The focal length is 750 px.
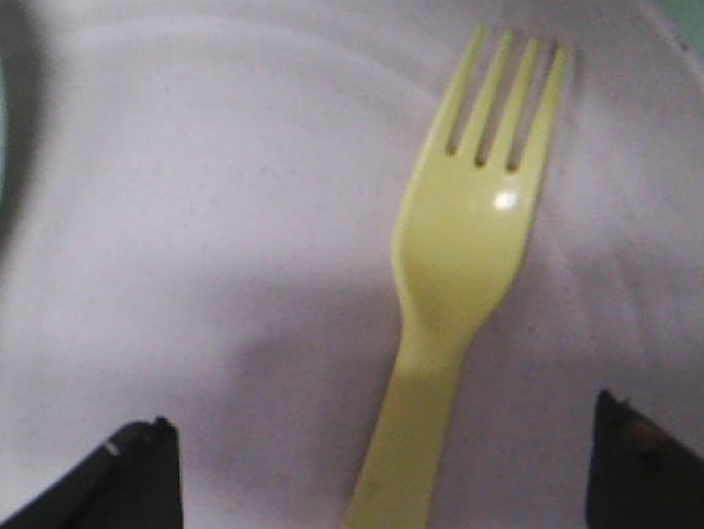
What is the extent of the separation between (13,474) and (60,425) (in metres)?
0.013

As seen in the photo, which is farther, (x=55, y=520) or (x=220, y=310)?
(x=220, y=310)

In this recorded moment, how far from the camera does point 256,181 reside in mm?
155

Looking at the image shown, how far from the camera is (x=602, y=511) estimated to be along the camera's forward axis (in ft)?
0.363

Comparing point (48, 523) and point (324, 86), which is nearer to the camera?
point (48, 523)

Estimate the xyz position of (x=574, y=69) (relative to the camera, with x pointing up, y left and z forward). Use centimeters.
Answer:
(3.7, -4.2, 14.2)

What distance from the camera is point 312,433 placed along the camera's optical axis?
6.21 inches

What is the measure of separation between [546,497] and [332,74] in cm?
9.7

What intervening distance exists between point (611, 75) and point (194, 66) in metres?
0.081

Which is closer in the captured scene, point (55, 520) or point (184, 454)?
point (55, 520)

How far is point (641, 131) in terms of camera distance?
0.140 m

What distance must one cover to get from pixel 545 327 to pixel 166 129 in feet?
0.286

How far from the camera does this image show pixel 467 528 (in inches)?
6.12

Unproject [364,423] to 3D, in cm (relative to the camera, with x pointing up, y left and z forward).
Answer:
(-3.3, -0.3, 15.7)

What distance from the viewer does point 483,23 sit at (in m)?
0.148

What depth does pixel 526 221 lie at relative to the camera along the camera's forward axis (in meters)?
0.147

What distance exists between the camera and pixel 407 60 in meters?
0.154

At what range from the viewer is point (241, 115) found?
0.507 feet

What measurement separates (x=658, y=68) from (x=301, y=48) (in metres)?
0.069

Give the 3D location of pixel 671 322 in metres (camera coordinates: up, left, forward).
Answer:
(-0.011, -0.061, 0.144)

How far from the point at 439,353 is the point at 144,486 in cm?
6.6
